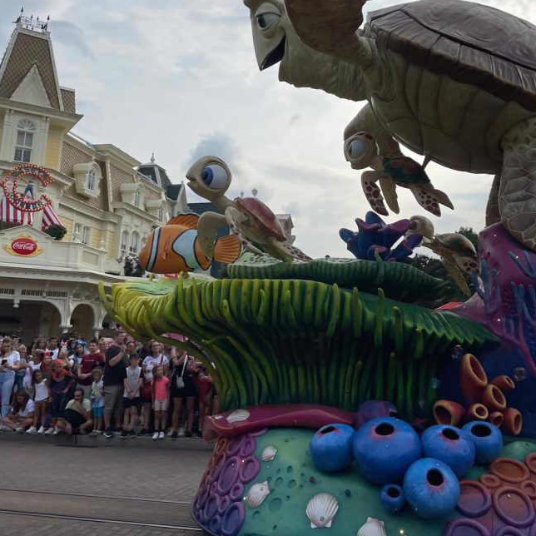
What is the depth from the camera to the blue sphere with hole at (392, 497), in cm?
384.6
